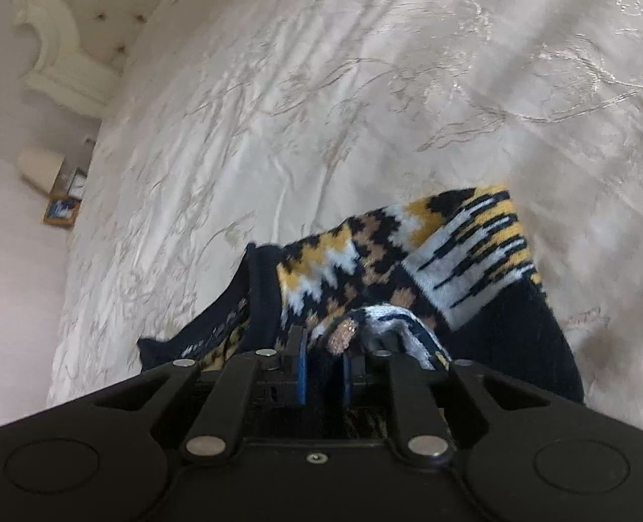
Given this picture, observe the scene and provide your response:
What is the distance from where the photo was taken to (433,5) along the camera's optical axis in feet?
0.69

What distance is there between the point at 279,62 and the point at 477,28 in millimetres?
236

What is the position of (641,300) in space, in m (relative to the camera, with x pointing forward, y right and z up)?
(0.103, 0.121, -0.016)

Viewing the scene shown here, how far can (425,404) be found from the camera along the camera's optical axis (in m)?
0.07

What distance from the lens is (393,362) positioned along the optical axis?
9.4 cm

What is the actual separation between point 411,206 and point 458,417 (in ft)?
0.43

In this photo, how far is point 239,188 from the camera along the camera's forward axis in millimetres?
324

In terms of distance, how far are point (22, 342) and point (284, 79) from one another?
4.910ft

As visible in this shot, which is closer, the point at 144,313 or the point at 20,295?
the point at 144,313

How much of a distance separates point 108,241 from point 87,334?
0.19m

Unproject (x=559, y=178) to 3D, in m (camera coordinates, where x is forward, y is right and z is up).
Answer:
(0.140, 0.106, 0.036)

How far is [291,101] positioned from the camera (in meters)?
0.31

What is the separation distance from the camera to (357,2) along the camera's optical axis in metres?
0.29

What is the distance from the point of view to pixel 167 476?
4.8cm

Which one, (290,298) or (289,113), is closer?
(290,298)

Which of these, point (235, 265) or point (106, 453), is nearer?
point (106, 453)

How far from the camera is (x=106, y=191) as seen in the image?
816mm
